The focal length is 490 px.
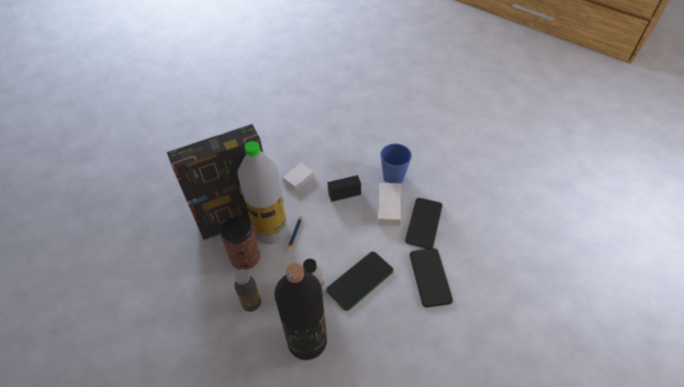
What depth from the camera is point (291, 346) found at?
3.354 feet

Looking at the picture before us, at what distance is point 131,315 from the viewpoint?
1.134 meters

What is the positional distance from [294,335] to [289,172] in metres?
0.530

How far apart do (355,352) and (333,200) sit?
417mm

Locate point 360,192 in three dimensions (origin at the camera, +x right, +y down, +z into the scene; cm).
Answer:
(4.9, -0.2, 133.0)

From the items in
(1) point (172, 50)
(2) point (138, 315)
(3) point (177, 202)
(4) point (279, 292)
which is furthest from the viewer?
(1) point (172, 50)

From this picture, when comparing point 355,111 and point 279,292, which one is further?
point 355,111

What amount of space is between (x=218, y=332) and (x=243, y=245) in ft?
0.662

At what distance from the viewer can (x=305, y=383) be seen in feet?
3.387

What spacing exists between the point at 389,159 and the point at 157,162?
669 millimetres

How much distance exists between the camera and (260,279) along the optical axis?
1.185 m

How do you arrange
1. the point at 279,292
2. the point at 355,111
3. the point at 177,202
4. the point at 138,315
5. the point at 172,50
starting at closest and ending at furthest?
the point at 279,292 → the point at 138,315 → the point at 177,202 → the point at 355,111 → the point at 172,50

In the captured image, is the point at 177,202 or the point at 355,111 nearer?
the point at 177,202

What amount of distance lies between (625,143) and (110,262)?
4.785ft

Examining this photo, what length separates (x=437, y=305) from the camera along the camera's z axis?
1.129 metres

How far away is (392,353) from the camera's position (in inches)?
42.04

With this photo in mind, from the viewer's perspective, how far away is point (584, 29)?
5.525 feet

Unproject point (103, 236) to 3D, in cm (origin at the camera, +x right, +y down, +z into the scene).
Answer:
(-61.3, 11.0, 127.0)

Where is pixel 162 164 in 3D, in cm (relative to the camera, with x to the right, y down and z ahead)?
(-51.5, -8.3, 142.0)

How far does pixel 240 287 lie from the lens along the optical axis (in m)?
1.056

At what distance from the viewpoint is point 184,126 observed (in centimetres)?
151.8

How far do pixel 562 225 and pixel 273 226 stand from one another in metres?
0.739
